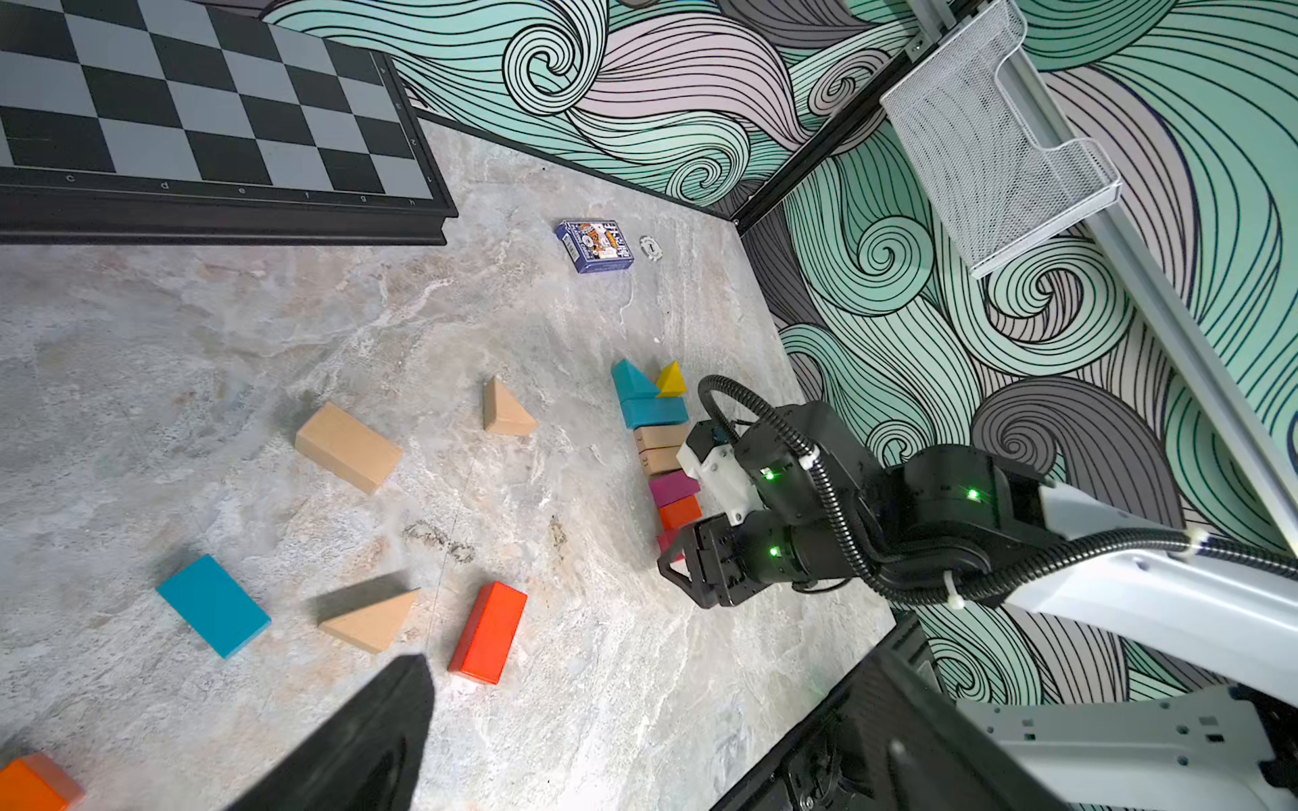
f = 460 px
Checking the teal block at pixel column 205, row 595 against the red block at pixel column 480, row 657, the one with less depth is the teal block.
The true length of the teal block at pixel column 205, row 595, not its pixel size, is 0.05 meters.
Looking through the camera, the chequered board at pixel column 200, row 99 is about 0.33 meters away.
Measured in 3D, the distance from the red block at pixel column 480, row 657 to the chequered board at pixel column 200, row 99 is 0.42 meters.
